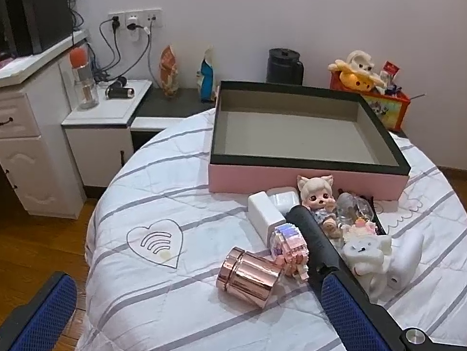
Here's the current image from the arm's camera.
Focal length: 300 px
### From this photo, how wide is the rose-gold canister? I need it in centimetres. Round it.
Around 5 cm

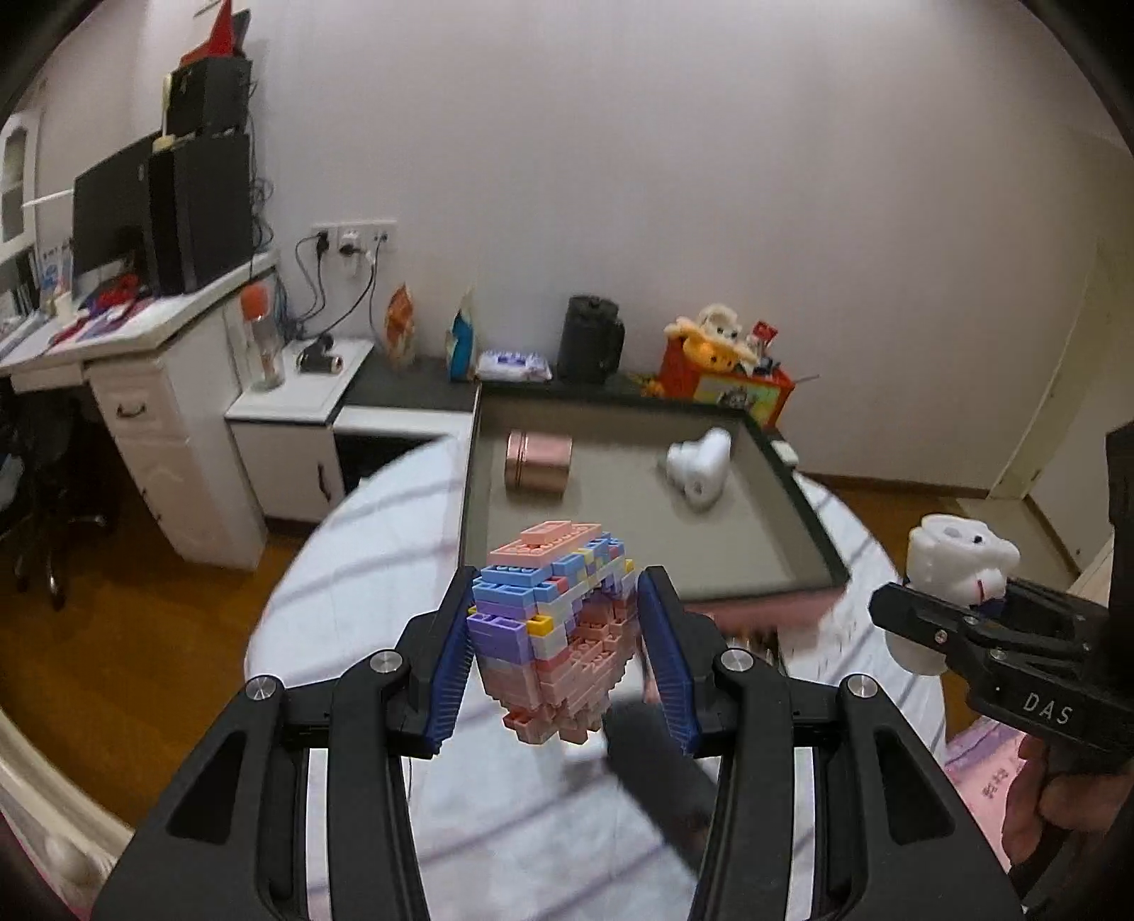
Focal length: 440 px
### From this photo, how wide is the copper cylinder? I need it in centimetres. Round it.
Around 5 cm

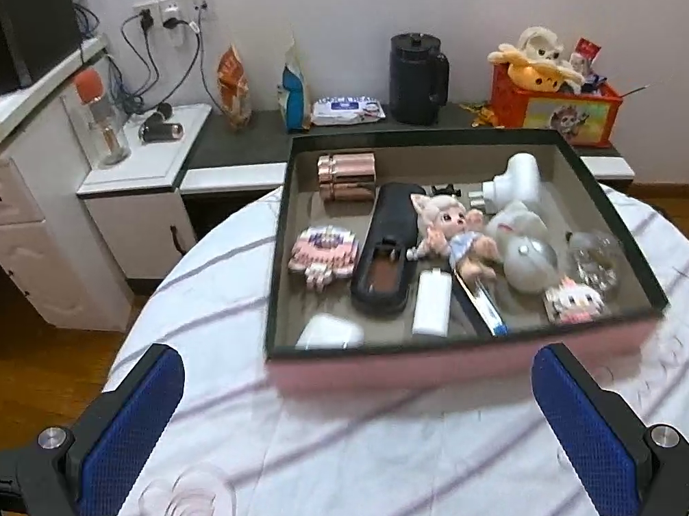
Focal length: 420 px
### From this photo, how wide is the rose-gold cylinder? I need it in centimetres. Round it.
Around 5 cm

